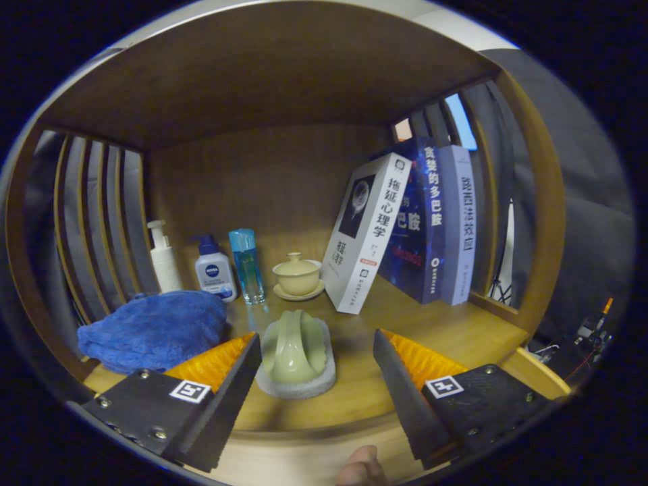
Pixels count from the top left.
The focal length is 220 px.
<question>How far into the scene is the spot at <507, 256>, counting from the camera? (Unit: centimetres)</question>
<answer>approx. 21.4 cm</answer>
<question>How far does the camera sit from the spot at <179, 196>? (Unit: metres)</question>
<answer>approx. 0.362 m</answer>
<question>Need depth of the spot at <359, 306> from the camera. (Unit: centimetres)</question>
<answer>approx. 28.3 cm</answer>
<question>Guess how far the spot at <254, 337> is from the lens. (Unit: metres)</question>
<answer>approx. 0.129 m</answer>
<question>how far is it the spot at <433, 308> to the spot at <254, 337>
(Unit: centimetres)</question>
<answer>approx. 24.8 cm</answer>
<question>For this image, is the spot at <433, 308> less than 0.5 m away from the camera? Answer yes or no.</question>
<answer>yes</answer>
